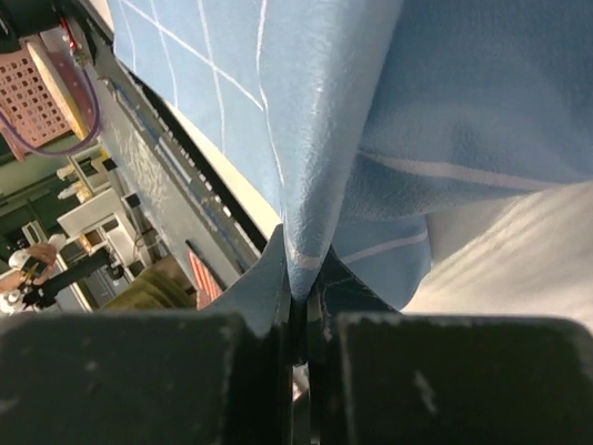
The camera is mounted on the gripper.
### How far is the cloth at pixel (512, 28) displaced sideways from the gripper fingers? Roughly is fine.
Right by 6 centimeters

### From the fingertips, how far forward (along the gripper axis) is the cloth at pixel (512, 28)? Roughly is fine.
2 centimeters

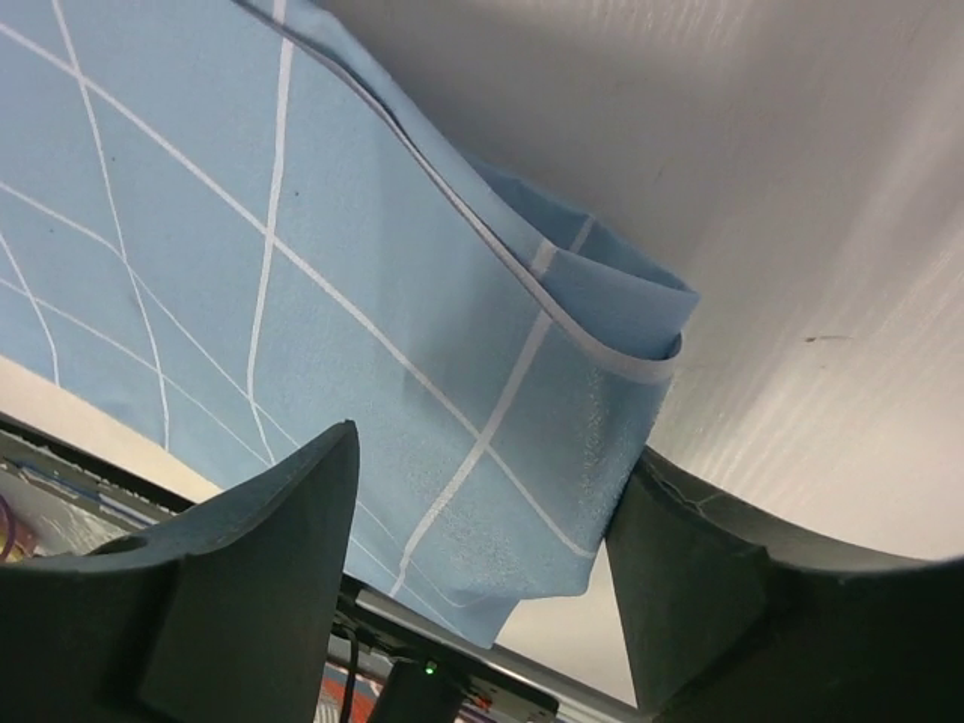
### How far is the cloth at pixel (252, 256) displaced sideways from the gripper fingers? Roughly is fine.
Left by 7 centimeters

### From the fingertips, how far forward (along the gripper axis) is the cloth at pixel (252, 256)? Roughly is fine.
6 centimeters

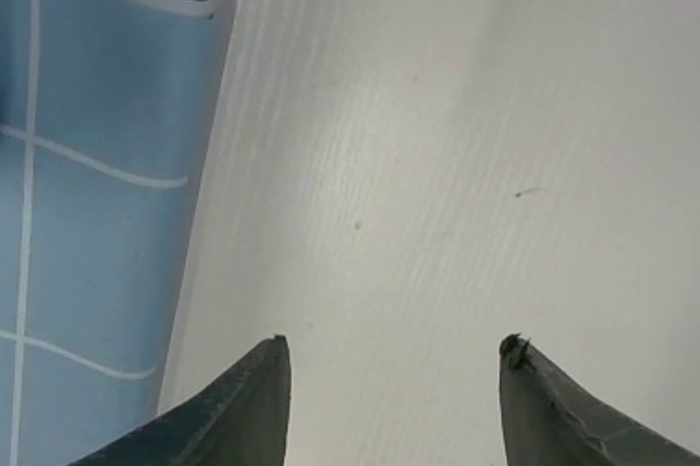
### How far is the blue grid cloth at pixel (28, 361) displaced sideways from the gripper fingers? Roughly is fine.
Left by 14 centimeters

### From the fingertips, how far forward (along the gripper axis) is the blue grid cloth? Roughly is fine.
6 centimeters

